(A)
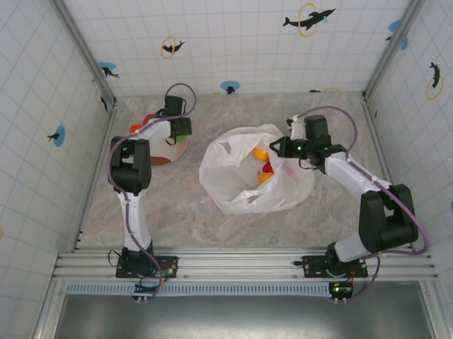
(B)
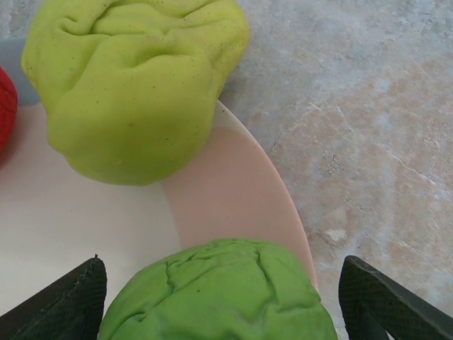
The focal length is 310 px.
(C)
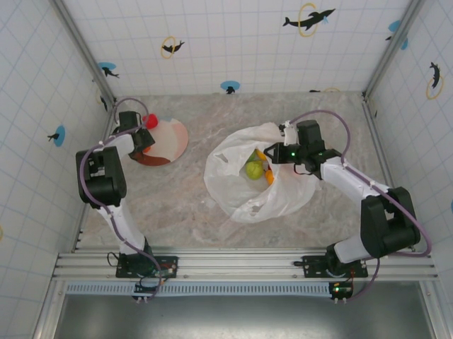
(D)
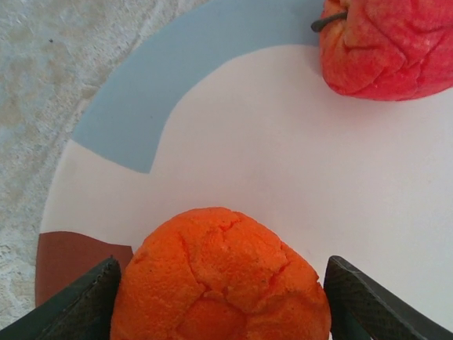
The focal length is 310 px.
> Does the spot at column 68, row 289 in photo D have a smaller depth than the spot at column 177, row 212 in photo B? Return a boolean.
True
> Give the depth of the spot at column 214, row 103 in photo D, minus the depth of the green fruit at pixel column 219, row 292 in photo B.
5.9 cm
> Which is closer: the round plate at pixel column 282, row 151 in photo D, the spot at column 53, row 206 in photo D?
The spot at column 53, row 206 in photo D
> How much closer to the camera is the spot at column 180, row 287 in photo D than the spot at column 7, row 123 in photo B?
5.1 cm
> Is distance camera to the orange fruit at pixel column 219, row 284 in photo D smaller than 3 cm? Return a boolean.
False
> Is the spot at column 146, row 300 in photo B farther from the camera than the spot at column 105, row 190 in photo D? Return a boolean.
False
